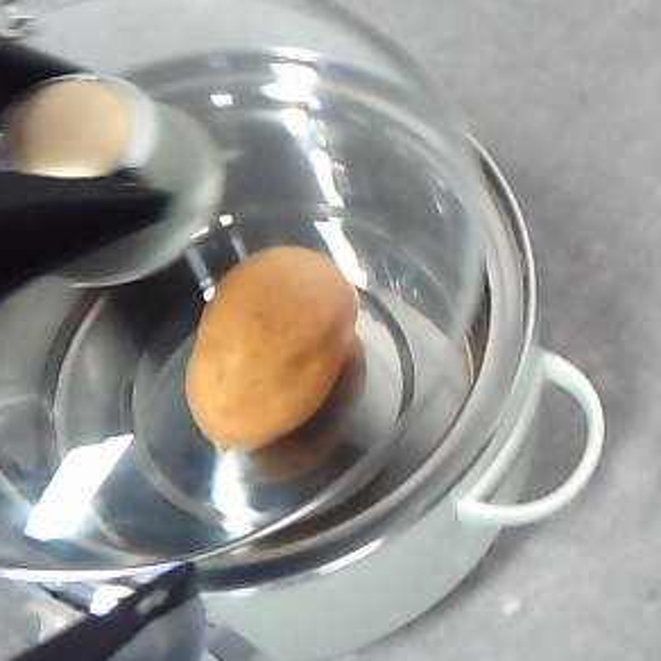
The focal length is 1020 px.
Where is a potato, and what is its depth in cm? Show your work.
Pixel: (277, 320)
Edges: (220, 445), (317, 251)
Apparent span = sqrt((317 - 220)^2 + (445 - 251)^2) = 217 px
Real span ≈ 9.2 cm
Depth = focal length * real span / apparent span = 1020 * 9.2 / 217 = 43.2 cm
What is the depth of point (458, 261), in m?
0.433
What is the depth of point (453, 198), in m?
0.417
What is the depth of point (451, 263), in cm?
43.8
